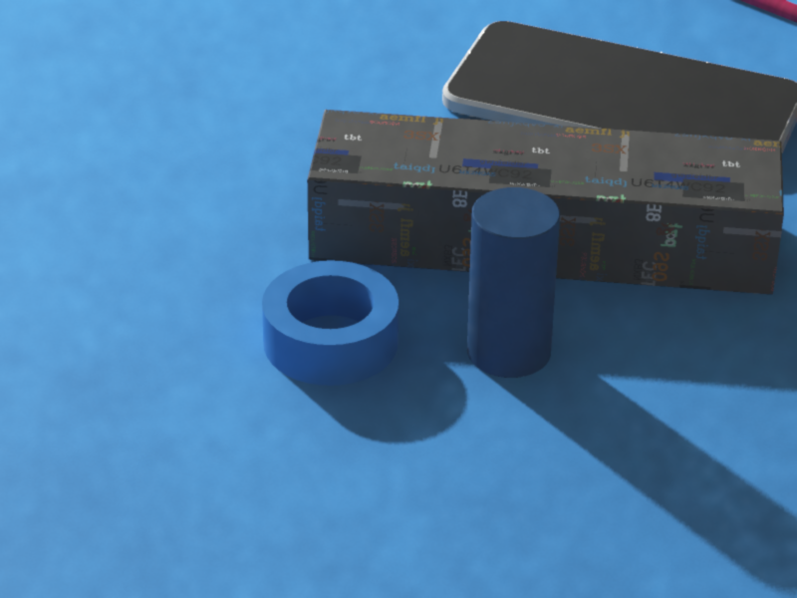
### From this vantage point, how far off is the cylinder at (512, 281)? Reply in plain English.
Around 81.3 centimetres.

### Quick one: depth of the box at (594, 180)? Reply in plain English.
87.1 centimetres.

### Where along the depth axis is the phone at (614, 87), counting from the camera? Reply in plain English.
98.0 centimetres, roughly.

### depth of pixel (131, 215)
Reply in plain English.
91.7 centimetres from the camera.

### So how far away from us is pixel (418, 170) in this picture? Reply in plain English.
Roughly 87.5 centimetres from the viewpoint.

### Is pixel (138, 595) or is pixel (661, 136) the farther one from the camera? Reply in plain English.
Looks like pixel (661, 136).

